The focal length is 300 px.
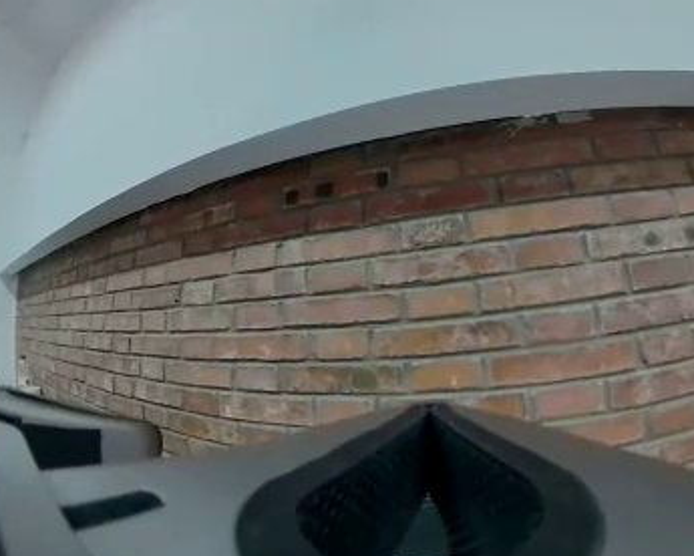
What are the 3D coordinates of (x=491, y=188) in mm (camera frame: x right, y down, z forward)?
(239, -152, 457)

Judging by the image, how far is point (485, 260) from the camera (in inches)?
17.65

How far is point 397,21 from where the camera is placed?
408mm

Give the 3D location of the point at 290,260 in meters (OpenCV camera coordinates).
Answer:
(-0.110, -0.033, 0.606)

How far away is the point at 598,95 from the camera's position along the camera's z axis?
317mm

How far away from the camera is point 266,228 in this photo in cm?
64.6

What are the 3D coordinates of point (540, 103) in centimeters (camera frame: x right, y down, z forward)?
(29.0, -27.7, 36.6)

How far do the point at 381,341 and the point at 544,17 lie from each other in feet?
1.930

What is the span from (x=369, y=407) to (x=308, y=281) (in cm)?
25.1

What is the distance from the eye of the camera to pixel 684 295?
293mm

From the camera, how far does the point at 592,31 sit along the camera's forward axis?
268 millimetres

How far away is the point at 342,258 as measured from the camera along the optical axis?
0.558 m

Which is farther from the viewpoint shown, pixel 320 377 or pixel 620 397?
pixel 320 377

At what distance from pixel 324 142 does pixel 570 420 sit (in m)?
0.617

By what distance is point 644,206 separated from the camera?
13.25 inches

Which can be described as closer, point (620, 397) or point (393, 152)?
point (620, 397)

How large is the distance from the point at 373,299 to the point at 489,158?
32.2 centimetres

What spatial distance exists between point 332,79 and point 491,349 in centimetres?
50.1

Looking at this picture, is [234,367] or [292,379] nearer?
[292,379]

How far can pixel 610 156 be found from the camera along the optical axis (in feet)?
1.209

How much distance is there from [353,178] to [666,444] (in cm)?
72.7
